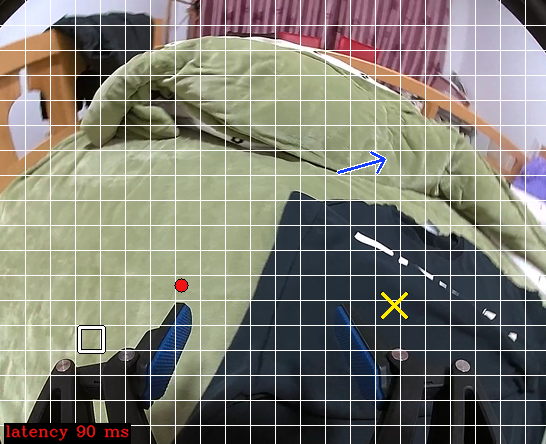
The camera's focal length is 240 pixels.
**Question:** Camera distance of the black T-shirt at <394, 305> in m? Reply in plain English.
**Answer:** Roughly 0.228 metres from the viewpoint.

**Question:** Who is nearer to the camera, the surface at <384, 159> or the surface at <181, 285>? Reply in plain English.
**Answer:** The closer one is the surface at <181, 285>.

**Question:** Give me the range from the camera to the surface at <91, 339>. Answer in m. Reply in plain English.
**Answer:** I'd estimate 0.158 metres.

